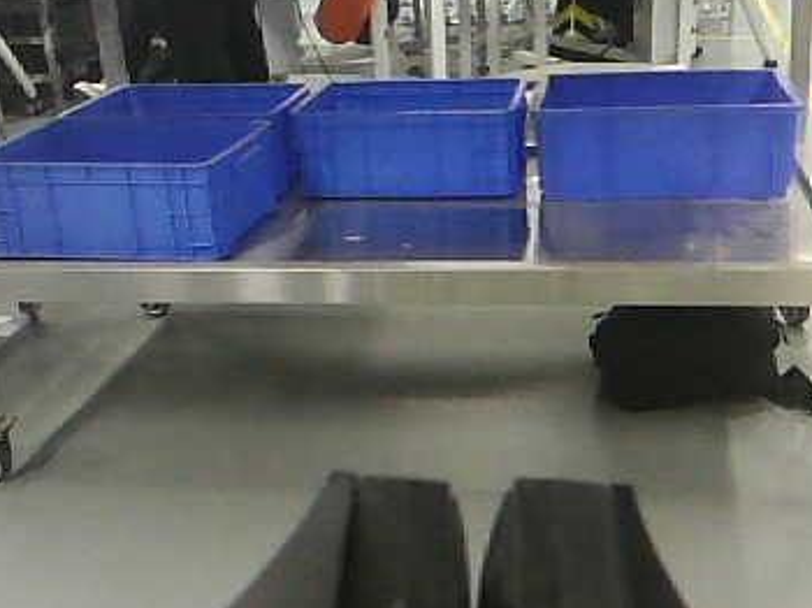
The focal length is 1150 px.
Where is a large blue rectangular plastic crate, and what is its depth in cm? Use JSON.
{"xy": [622, 135], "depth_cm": 196.5}
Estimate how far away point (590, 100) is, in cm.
220.7
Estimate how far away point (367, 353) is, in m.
2.309
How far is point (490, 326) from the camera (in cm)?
241.8
